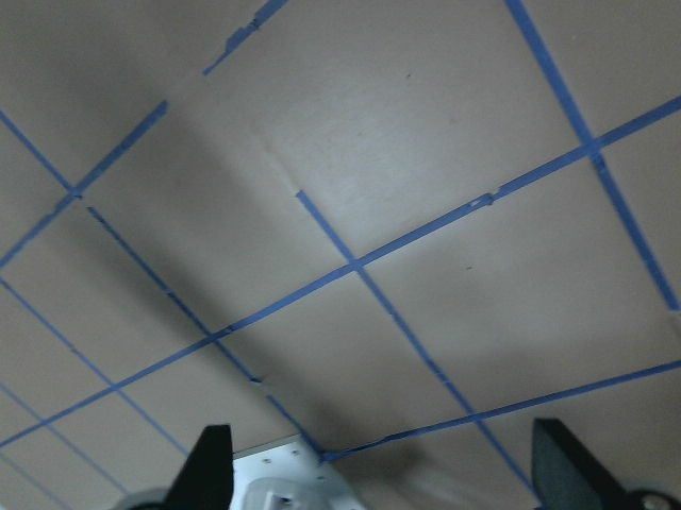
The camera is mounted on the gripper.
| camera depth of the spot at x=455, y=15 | 14.8 in |
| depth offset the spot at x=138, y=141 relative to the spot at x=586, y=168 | 3.9 in |
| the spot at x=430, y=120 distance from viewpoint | 16.6 in |
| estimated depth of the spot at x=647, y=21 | 13.6 in |
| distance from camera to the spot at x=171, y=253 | 22.8 in |
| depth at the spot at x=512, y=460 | 24.2 in |
